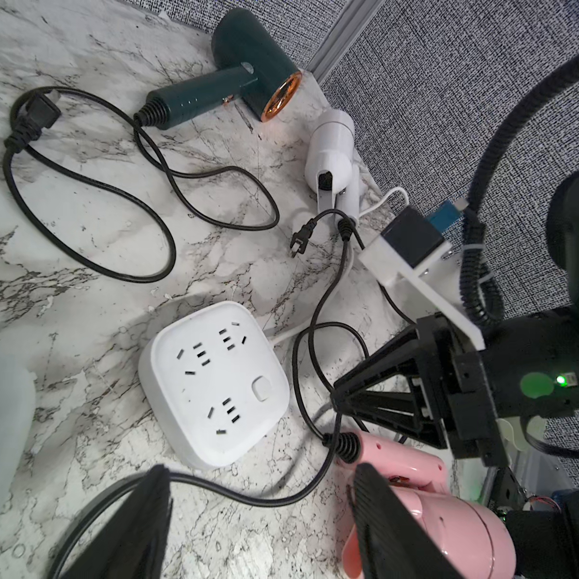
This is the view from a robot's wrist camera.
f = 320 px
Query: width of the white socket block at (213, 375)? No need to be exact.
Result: 0.10 meters.
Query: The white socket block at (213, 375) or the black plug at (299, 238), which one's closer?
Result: The white socket block.
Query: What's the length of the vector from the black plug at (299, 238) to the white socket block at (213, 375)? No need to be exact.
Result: 0.20 meters.
